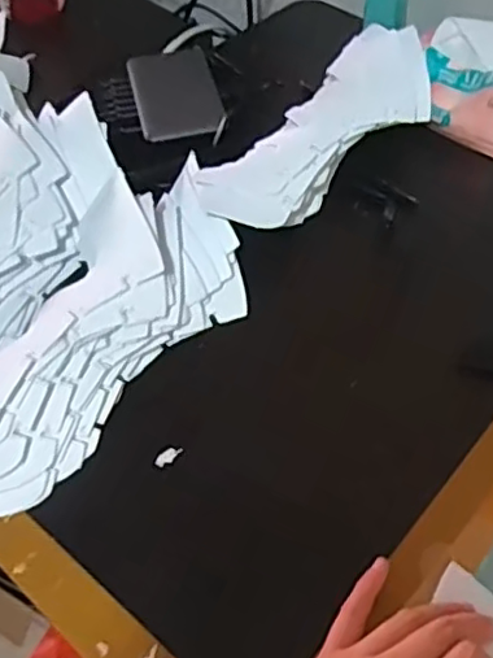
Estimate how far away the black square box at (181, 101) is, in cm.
64.9
